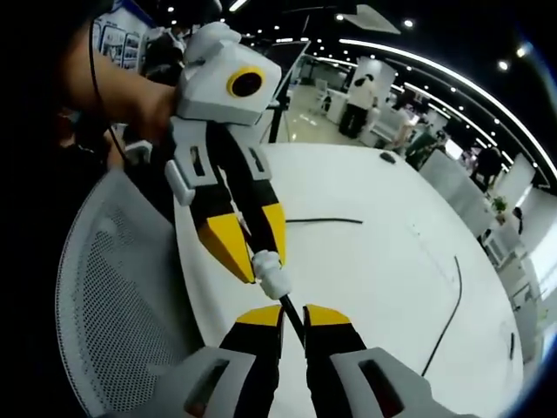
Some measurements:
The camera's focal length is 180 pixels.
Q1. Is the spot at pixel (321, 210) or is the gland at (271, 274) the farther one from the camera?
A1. The spot at pixel (321, 210)

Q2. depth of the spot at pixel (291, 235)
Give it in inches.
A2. 14.1 inches

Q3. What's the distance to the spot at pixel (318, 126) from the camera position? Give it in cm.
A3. 341.3 centimetres

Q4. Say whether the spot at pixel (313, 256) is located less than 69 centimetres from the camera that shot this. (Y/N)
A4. Y

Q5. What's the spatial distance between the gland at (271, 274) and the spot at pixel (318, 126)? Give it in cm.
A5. 384.0 centimetres

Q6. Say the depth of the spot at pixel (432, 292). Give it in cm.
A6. 32.3 centimetres

